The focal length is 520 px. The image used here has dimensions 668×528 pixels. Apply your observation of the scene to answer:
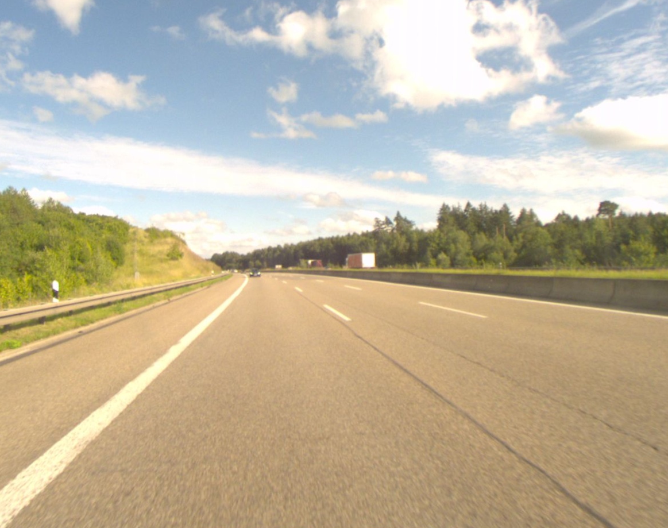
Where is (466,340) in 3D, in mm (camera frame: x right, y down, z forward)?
(2616, 1576, 11192)

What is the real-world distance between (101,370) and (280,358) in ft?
10.0

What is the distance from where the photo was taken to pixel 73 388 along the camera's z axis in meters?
7.09

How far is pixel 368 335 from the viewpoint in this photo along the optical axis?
12285 millimetres

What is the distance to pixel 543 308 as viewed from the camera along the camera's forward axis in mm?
17838

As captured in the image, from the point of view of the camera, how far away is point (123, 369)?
8.36 metres

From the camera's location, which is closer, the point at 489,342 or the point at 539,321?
the point at 489,342

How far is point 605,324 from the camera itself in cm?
1351

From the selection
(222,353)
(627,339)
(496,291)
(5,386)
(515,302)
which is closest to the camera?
(5,386)

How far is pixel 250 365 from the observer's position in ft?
28.4

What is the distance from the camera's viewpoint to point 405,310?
60.0 feet

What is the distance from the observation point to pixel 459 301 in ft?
69.7

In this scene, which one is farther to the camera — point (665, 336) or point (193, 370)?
point (665, 336)

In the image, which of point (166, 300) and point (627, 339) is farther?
point (166, 300)

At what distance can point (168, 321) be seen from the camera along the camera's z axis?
15872 mm

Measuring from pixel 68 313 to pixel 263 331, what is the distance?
5610 mm

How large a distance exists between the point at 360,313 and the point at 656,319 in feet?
26.1

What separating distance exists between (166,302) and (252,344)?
1559cm

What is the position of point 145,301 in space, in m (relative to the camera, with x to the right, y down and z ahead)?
(-8.73, 1.73, 22.84)

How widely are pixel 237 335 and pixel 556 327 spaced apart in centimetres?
740

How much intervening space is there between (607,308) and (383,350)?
1022 cm

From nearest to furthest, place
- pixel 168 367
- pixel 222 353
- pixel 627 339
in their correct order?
pixel 168 367 → pixel 222 353 → pixel 627 339

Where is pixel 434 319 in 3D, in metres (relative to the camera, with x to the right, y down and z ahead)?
(2.68, 1.57, 15.19)
